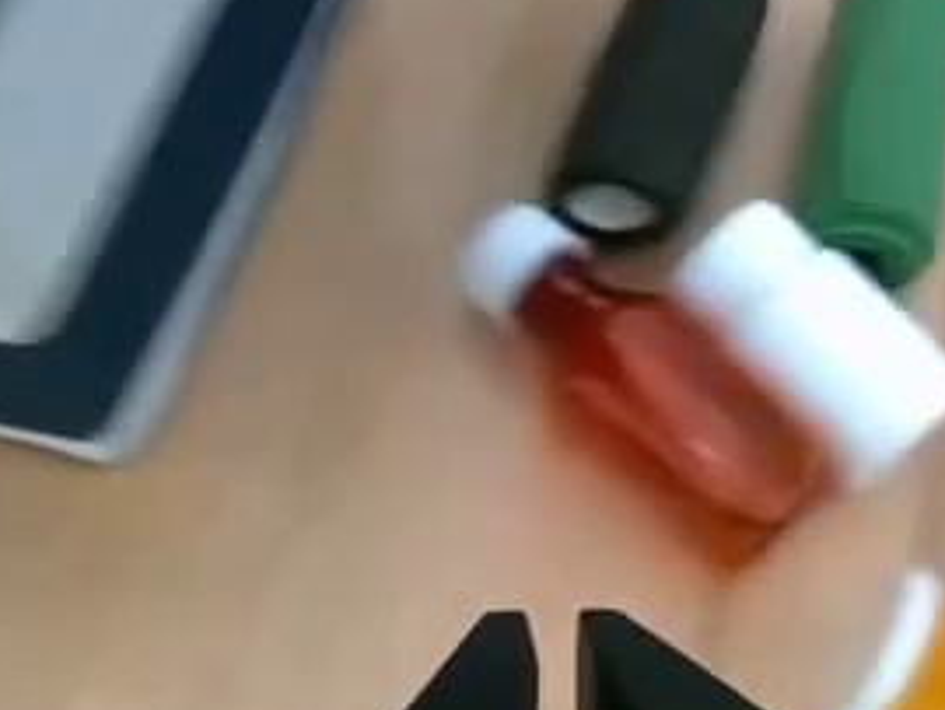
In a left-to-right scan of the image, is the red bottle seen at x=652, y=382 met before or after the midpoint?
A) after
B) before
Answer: A
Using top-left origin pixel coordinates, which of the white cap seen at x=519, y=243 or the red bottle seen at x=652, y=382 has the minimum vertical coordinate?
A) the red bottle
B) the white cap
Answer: B
